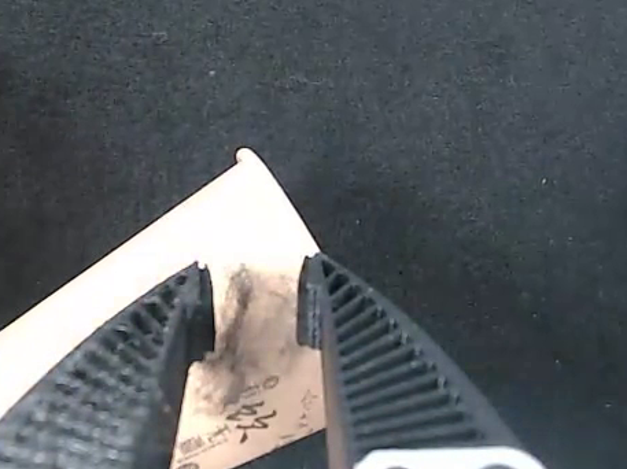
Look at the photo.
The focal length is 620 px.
Which is the more faraway one, the spot at (143, 99) or the spot at (74, 401)?
the spot at (143, 99)
i need the depth for the spot at (452, 301)
In cm, please.
19.3 cm
If you measured from the camera, how much farther would the spot at (476, 354) be than the spot at (113, 288)? In cm, please.
3.1 cm
Depth estimate for the spot at (98, 386), please. In cm, please.
9.6 cm
is the spot at (554, 44) closer than 17 cm to the camera
Answer yes or no.
no
